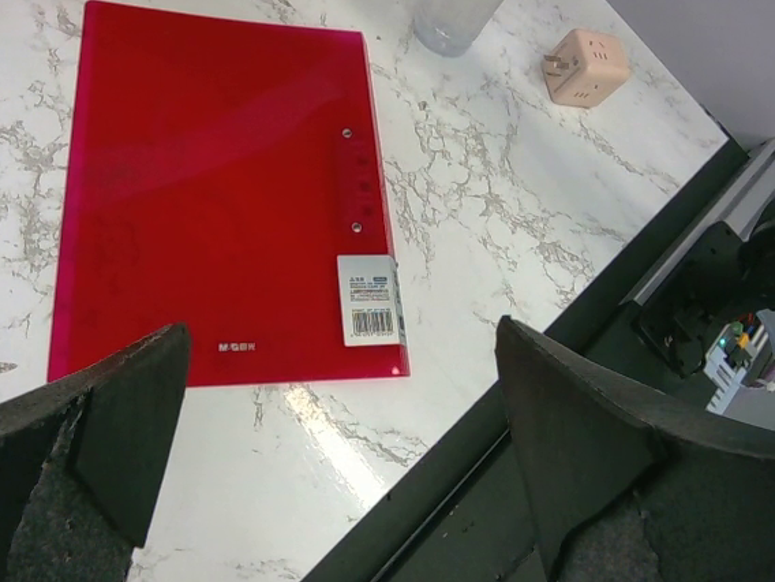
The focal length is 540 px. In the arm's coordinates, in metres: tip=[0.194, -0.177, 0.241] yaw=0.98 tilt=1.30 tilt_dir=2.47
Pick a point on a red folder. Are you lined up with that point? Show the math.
Red folder: at (224, 186)
Where the gripper would land, going straight down: (239, 430)
Offset right in the picture ≈ -0.027 m
Offset up in the picture ≈ 0.177 m
Picture right, in the arm's axes = (cos(yaw), sin(yaw)) = (cos(0.98), sin(0.98)) = (0.557, 0.830)
Picture up, in the arm's axes = (-sin(yaw), cos(yaw)) = (-0.830, 0.557)
Move = offset right × picture right + offset up × picture up = -0.027 × (0.557, 0.830) + 0.177 × (-0.830, 0.557) = (-0.162, 0.076) m
Goal = tip + move = (0.194, -0.177) + (-0.162, 0.076) = (0.032, -0.101) m
Length of the move = √((-0.162)² + 0.076²) = 0.179 m
Lined up (within 0.02 m)? 0.179 ≥ 0.02, so no
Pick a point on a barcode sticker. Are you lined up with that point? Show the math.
Barcode sticker: at (373, 320)
Where the gripper would land, going straight down: (239, 430)
Offset right in the picture ≈ 0.090 m
Offset up in the picture ≈ 0.081 m
Picture right, in the arm's axes = (cos(yaw), sin(yaw)) = (cos(0.98), sin(0.98)) = (0.557, 0.830)
Picture up, in the arm's axes = (-sin(yaw), cos(yaw)) = (-0.830, 0.557)
Move = offset right × picture right + offset up × picture up = 0.090 × (0.557, 0.830) + 0.081 × (-0.830, 0.557) = (-0.017, 0.120) m
Goal = tip + move = (0.194, -0.177) + (-0.017, 0.120) = (0.177, -0.057) m
Length of the move = √((-0.017)² + 0.120²) = 0.121 m
Lined up (within 0.02 m)? 0.121 ≥ 0.02, so no
